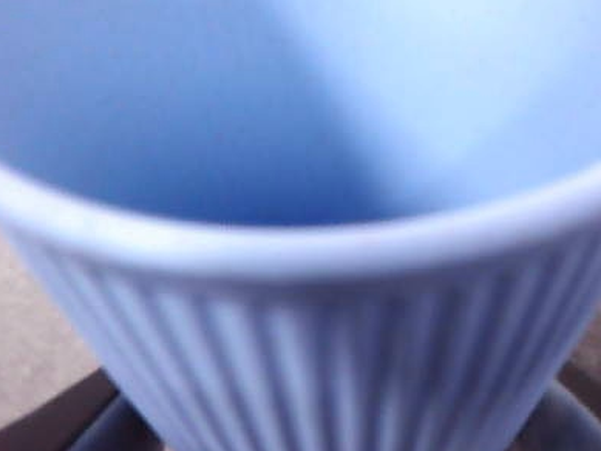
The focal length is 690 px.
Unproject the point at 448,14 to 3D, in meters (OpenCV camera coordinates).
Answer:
(0.022, -0.031, 0.100)

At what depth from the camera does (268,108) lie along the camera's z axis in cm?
11.8

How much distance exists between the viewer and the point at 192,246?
49 mm

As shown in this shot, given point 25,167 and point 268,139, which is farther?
point 268,139

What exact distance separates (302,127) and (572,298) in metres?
0.071

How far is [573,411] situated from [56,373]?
0.128m

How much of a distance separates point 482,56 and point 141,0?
49 mm

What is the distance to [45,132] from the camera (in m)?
0.090

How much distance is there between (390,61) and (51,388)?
119 mm

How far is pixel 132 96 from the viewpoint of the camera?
104mm

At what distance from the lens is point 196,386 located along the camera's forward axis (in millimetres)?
65

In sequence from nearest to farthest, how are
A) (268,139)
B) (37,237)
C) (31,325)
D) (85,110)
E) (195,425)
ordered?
(37,237) → (195,425) → (85,110) → (268,139) → (31,325)

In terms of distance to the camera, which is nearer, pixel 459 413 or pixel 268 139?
pixel 459 413

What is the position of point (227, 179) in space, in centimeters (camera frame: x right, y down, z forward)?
(-1.3, -0.8, 12.4)

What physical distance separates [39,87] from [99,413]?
4.4cm

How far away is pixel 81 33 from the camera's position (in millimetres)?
94

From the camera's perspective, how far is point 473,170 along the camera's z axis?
10.9cm

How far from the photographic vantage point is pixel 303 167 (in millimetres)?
128

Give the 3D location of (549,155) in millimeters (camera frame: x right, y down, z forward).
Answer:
(33, -9, 91)

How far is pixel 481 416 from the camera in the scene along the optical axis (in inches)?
2.90

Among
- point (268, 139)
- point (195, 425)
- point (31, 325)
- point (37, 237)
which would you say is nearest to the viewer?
point (37, 237)

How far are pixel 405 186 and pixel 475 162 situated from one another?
0.018 meters

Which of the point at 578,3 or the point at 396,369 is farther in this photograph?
the point at 578,3
